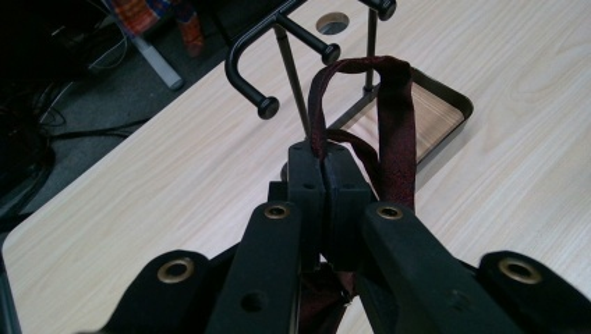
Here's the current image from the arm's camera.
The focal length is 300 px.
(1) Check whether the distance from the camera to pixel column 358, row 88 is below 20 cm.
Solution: no
